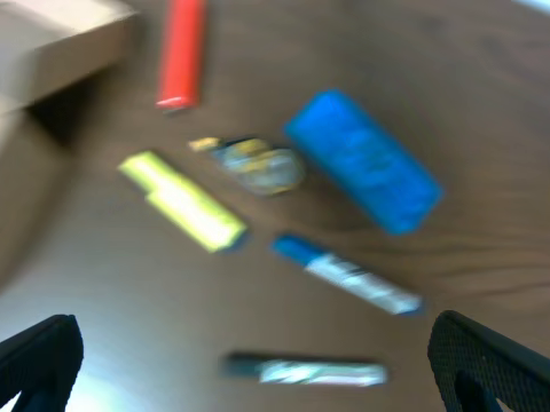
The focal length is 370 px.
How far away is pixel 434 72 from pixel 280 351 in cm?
32.3

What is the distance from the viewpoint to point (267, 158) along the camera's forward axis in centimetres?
33.4

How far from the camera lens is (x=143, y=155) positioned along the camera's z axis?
1.012 ft

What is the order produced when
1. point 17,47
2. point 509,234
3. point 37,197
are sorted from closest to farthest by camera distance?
point 37,197 → point 17,47 → point 509,234

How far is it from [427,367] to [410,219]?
0.135 meters

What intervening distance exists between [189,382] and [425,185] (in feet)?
0.878

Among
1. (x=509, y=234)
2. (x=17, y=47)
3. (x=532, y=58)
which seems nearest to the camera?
(x=17, y=47)

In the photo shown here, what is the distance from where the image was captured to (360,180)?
0.339m

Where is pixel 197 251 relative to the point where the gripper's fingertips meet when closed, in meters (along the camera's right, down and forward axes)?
(-0.061, 0.005, 0.224)

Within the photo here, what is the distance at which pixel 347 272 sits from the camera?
329 millimetres

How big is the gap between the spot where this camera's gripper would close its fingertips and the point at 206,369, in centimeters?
23.6

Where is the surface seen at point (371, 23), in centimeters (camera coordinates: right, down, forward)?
(10.2, -19.3, 39.7)

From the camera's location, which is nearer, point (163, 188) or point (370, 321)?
point (163, 188)

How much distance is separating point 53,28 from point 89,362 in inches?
11.46

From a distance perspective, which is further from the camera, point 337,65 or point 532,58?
point 532,58

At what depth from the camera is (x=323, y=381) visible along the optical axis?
0.311 m

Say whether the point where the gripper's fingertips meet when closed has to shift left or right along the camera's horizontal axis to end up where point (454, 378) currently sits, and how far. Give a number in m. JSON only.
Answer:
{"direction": "right", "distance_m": 0.047}

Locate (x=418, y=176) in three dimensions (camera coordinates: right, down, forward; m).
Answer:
(0.131, -0.027, 0.348)

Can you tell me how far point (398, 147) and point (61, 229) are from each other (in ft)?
0.998

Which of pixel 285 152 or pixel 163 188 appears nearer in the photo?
pixel 163 188

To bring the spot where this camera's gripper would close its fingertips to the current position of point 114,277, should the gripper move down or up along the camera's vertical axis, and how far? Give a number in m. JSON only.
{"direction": "down", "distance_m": 0.025}

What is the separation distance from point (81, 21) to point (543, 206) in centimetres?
48.1

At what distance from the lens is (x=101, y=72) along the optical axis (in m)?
0.328

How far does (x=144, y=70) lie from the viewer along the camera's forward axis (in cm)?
33.8

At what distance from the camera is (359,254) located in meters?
0.348

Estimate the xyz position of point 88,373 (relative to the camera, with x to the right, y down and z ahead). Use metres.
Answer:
(-0.147, 0.133, 0.284)

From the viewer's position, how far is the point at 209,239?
0.313m
